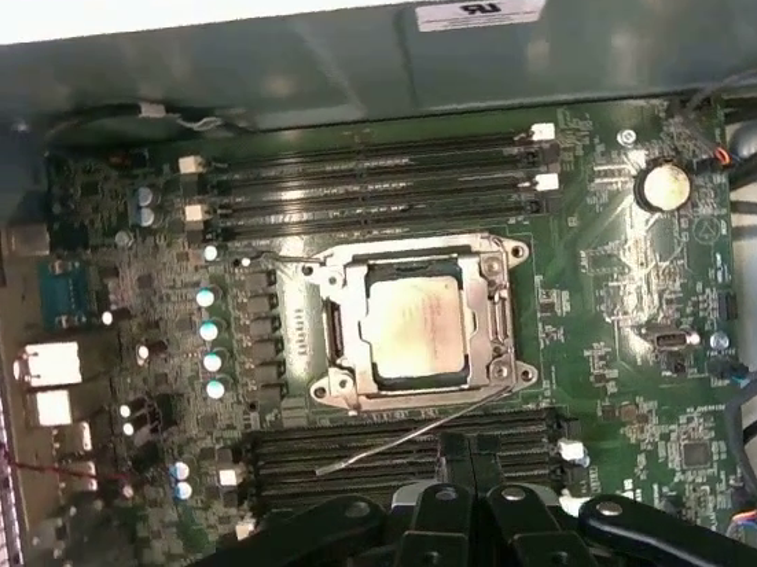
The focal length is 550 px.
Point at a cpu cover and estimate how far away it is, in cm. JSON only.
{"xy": [352, 321], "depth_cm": 23.9}
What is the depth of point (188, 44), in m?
0.14
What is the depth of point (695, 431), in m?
0.25
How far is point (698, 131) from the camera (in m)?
0.23
